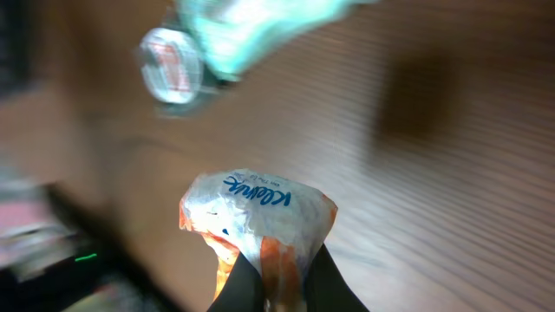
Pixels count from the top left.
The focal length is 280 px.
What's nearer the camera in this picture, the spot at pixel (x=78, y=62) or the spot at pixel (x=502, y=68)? the spot at pixel (x=502, y=68)
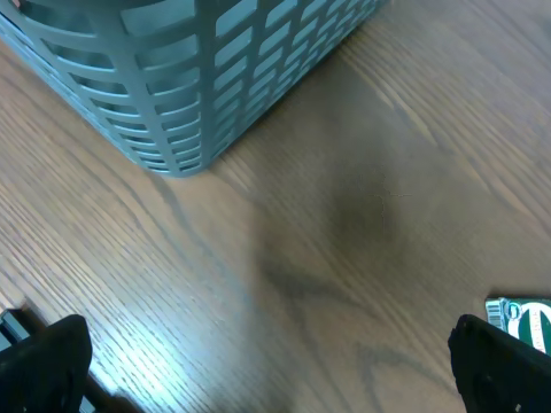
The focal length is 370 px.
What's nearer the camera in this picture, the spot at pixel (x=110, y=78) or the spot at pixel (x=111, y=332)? the spot at pixel (x=110, y=78)
